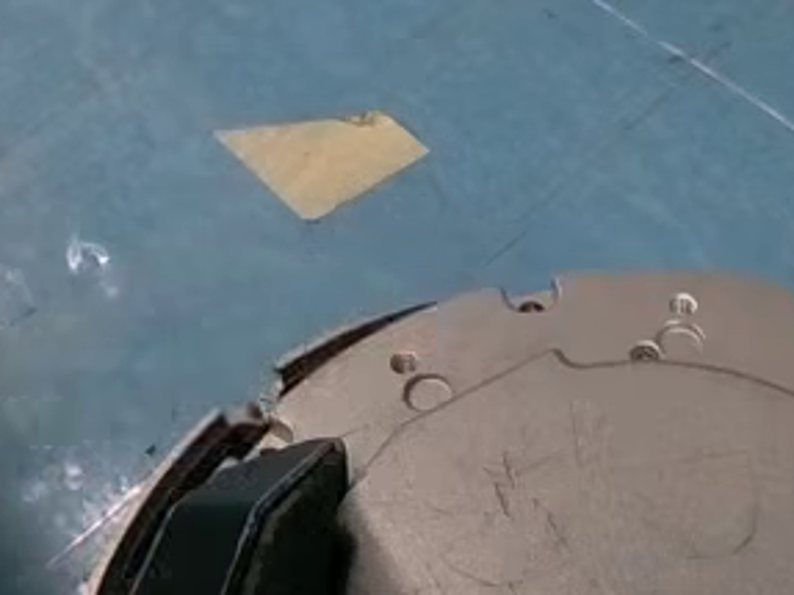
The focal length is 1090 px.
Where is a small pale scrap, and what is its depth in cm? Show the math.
Location: (319, 164)
Opposite edges: (258, 176), (425, 155)
Span in the image = √((425 − 258)² + (176 − 155)²) = 168 px
Actual span ≈ 2.8 cm
Distance from the camera = focal length × actual span ÷ span in the image = 1090 × 2.8 ÷ 168 = 18.2 cm
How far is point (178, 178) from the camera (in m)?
0.18
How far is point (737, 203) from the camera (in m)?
0.17
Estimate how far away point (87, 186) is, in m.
0.18
